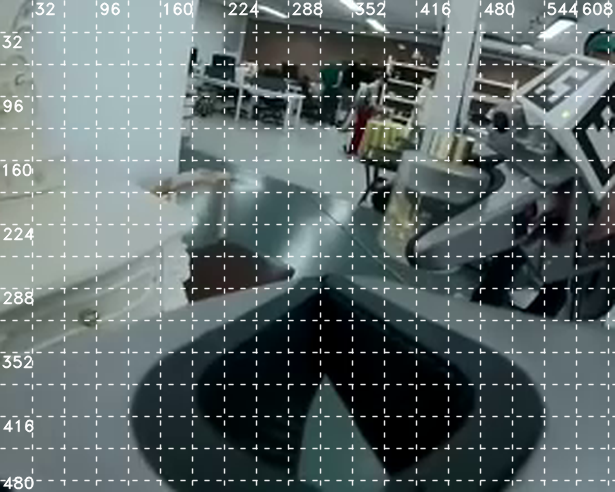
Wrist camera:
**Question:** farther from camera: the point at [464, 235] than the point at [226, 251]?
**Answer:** no

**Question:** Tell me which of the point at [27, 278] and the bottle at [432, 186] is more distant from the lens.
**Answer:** the point at [27, 278]

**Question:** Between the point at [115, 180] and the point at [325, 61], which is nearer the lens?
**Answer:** the point at [115, 180]

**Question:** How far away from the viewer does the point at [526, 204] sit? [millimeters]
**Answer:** 190 mm

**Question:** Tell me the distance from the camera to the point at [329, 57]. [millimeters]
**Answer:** 5317 mm

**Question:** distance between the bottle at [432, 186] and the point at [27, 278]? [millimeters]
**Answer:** 597 mm

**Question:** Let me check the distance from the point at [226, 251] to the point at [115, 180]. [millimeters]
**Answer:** 520 mm

